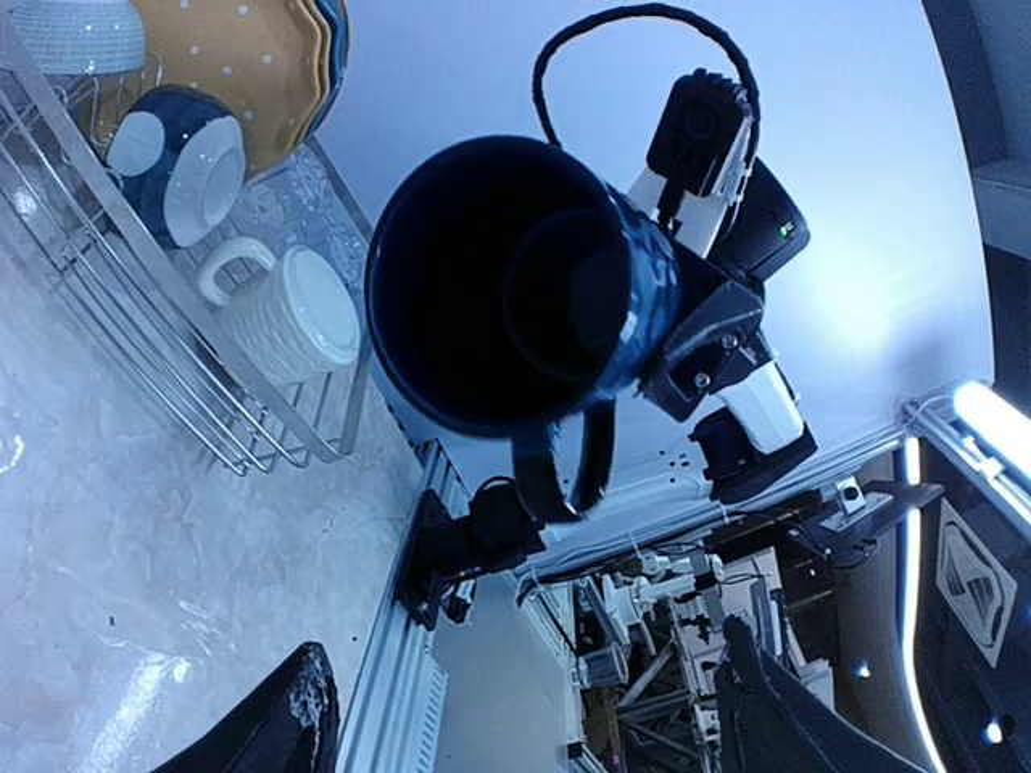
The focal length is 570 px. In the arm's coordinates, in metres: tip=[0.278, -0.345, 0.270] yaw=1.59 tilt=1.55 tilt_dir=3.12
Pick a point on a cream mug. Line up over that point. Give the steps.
Cream mug: at (292, 318)
Where the gripper would land: left of the picture
Error right in the picture ≈ -0.028 m (measured parallel to the ground, though from here the point appears right of the landing spot)
Error up in the picture ≈ 0.290 m
Picture right, in the arm's axes = (cos(yaw), sin(yaw)) = (cos(1.59), sin(1.59)) = (-0.019, 1.000)
Picture up, in the arm's axes = (-sin(yaw), cos(yaw)) = (-1.000, -0.019)
Move = error right · picture right + error up · picture up = -0.028 · (-0.019, 1.000) + 0.290 · (-1.000, -0.019) = (-0.289, -0.034) m
Goal = tip + move = (0.278, -0.345) + (-0.289, -0.034) = (-0.011, -0.379) m
Length of the move = √((-0.289)² + (-0.034)²) = 0.291 m
Lined up before moving (within 0.02 m)? 0.291 ≥ 0.02, so no
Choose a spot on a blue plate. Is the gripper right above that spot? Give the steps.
Blue plate: at (339, 47)
Where the gripper would land: left of the picture
Error right in the picture ≈ -0.190 m (measured parallel to the ground, though from here the point appears right of the landing spot)
Error up in the picture ≈ 0.398 m
Picture right, in the arm's axes = (cos(yaw), sin(yaw)) = (cos(1.59), sin(1.59)) = (-0.019, 1.000)
Picture up, in the arm's axes = (-sin(yaw), cos(yaw)) = (-1.000, -0.019)
Move = error right · picture right + error up · picture up = -0.190 · (-0.019, 1.000) + 0.398 · (-1.000, -0.019) = (-0.394, -0.198) m
Goal = tip + move = (0.278, -0.345) + (-0.394, -0.198) = (-0.116, -0.543) m
Length of the move = √((-0.394)² + (-0.198)²) = 0.441 m
Lined up (within 0.02 m)? 0.441 ≥ 0.02, so no
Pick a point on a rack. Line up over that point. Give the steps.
Rack: at (131, 293)
Where the gripper would land: left of the picture
Error right in the picture ≈ -0.111 m (measured parallel to the ground, though from here the point appears right of the landing spot)
Error up in the picture ≈ 0.279 m
Picture right, in the arm's axes = (cos(yaw), sin(yaw)) = (cos(1.59), sin(1.59)) = (-0.019, 1.000)
Picture up, in the arm's axes = (-sin(yaw), cos(yaw)) = (-1.000, -0.019)
Move = error right · picture right + error up · picture up = -0.111 · (-0.019, 1.000) + 0.279 · (-1.000, -0.019) = (-0.277, -0.116) m
Goal = tip + move = (0.278, -0.345) + (-0.277, -0.116) = (0.001, -0.461) m
Length of the move = √((-0.277)² + (-0.116)²) = 0.300 m
Lined up before moving (within 0.02 m)? 0.300 ≥ 0.02, so no
